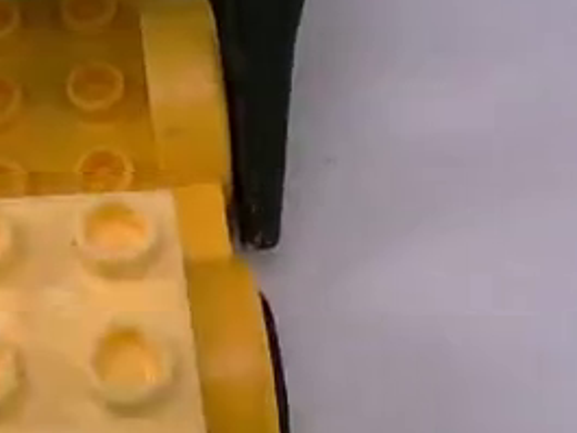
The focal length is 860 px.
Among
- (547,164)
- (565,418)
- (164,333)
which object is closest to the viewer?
(164,333)

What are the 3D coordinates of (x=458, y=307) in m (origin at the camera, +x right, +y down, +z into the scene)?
(0.028, 0.015, 0.148)

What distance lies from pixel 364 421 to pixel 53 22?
82mm

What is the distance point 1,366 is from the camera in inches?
3.56

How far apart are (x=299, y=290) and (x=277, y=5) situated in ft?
0.161

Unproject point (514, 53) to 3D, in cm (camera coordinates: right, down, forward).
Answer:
(4.2, -3.1, 17.3)

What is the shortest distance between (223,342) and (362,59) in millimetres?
80

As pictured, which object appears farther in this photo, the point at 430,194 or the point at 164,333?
the point at 430,194

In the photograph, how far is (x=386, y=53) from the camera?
0.171 metres

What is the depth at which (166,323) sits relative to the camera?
9.8cm

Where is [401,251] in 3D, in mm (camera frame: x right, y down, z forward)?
(19, 6, 152)

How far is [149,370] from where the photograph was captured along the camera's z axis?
0.095m

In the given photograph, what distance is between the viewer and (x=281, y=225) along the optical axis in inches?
6.00

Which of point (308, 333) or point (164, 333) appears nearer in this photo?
point (164, 333)

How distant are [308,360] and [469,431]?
27mm

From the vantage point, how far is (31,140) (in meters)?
0.131

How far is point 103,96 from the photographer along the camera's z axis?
0.133 meters

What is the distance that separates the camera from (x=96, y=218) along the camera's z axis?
103 mm

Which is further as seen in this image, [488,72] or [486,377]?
[488,72]

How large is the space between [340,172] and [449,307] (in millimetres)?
31

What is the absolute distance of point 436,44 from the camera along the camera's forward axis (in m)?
0.173

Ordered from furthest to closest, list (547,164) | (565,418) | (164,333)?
1. (547,164)
2. (565,418)
3. (164,333)
